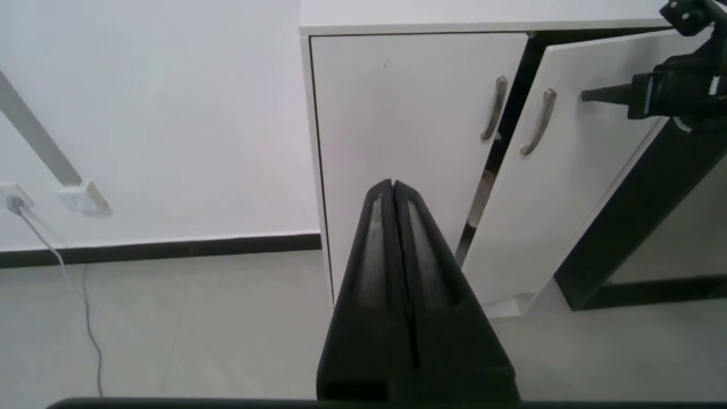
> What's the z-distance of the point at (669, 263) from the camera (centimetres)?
90.1 centimetres.
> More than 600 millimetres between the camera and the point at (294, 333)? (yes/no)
yes
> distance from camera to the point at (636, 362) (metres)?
It's about 0.935 metres away.
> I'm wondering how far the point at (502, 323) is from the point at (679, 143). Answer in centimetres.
Just about 57.1 centimetres.
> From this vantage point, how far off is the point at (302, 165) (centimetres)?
Roughly 86.1 centimetres from the viewpoint.
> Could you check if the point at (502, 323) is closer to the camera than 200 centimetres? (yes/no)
yes
